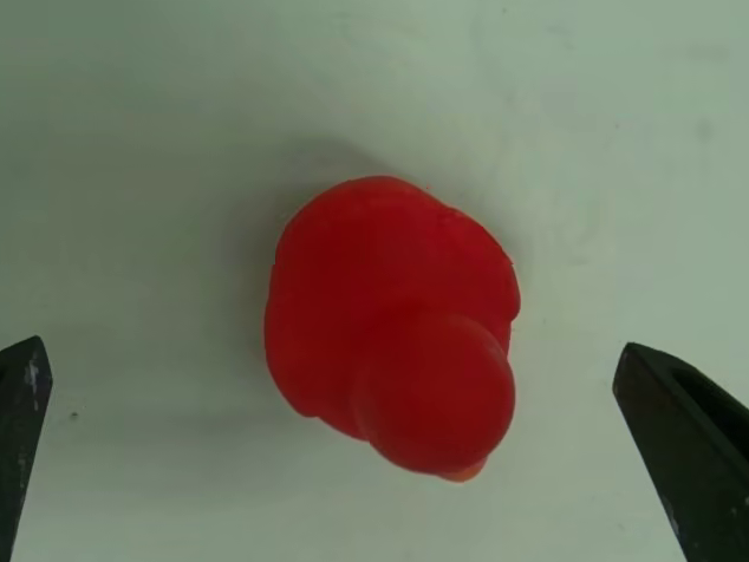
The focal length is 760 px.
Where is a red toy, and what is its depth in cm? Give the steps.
Position in the image: (393, 306)
Edges: (275, 256), (513, 382)
Apparent size = √((513 − 275)² + (382 − 256)²) = 269 px
Actual size ≈ 4.5 cm
Depth = focal length × actual size ÷ apparent size = 760 × 4.5 ÷ 269 = 12.7 cm
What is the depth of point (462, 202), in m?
0.146
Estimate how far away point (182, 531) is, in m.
0.164
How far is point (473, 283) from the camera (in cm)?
12.8
